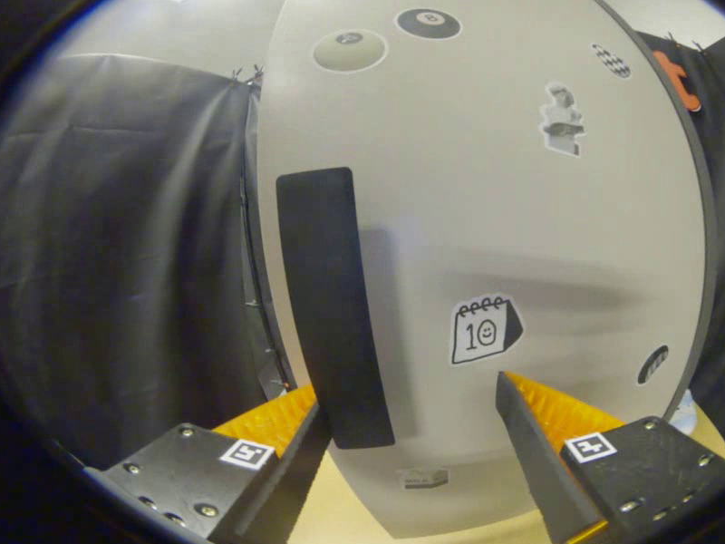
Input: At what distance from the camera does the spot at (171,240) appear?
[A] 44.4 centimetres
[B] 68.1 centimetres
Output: B
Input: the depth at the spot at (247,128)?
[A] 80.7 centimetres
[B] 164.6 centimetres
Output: A
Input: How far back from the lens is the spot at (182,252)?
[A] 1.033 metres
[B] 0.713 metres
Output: B
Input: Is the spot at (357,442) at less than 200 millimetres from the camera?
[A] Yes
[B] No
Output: A
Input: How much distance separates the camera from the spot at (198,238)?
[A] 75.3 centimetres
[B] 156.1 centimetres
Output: A
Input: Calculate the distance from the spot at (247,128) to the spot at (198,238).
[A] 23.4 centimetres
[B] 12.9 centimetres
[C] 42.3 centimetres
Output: C
